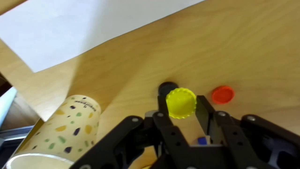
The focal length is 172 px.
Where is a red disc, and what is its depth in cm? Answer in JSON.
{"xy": [223, 94], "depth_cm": 24.7}
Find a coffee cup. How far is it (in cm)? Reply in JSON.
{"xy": [68, 126], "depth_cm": 21.2}
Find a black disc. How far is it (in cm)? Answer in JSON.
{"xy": [166, 88], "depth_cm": 23.9}
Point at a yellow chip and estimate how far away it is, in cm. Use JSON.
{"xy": [181, 102], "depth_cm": 16.6}
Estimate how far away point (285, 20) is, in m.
0.19
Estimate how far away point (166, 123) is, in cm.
11.4
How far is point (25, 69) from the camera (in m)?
0.24
